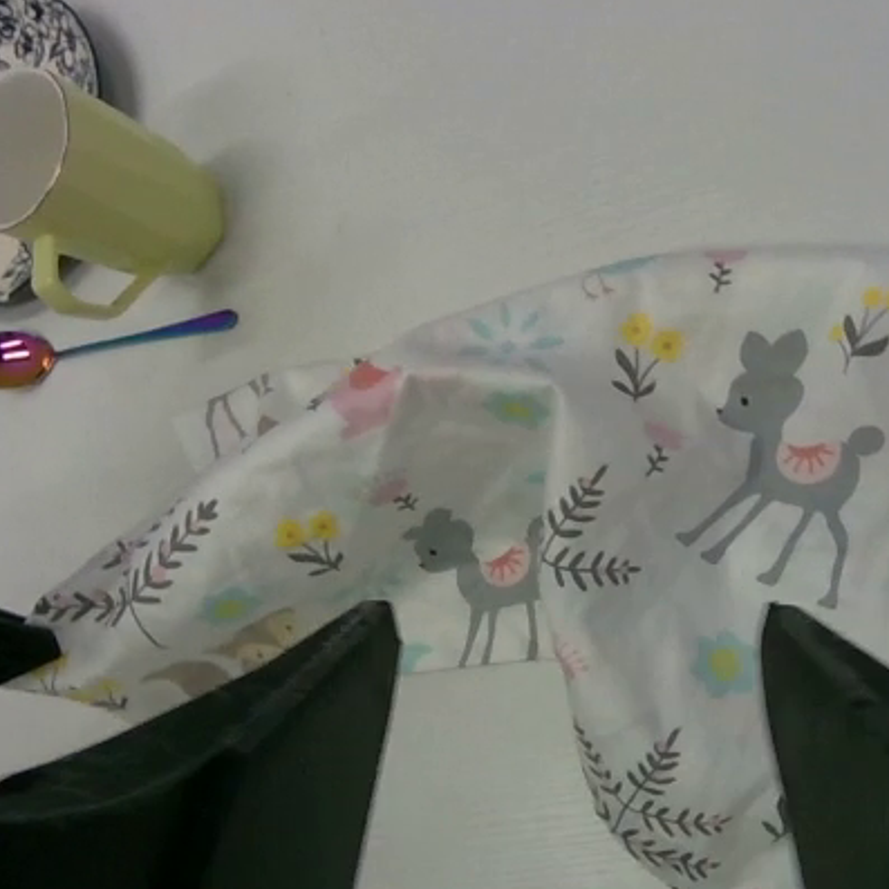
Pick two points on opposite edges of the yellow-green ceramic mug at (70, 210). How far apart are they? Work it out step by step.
True size ≈ 9.0 cm
Endpoints: (32, 263), (135, 122)
Size in pixels = √((135 - 32)² + (263 - 122)²) = 175 px
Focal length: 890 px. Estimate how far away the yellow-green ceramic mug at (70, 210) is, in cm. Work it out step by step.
Depth = focal length × true size / size in pixels = 890 × 9.0 / 175 = 45.8 cm
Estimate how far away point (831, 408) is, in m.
0.360
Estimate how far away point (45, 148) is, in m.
0.444
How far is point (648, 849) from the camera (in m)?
0.378
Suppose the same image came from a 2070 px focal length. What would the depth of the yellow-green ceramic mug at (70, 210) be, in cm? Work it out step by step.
Depth = focal length × true size / size in pixels = 2070 × 9.0 / 175 = 106.5 cm
